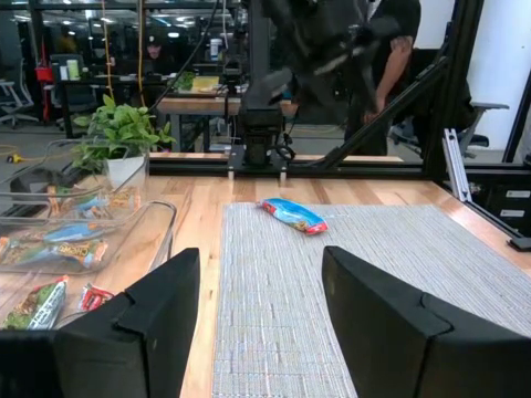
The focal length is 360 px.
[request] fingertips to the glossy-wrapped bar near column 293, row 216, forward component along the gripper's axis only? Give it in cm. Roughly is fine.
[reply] 41
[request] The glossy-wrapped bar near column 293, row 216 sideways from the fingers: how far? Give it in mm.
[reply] 82 right
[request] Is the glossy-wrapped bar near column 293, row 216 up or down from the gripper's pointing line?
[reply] down
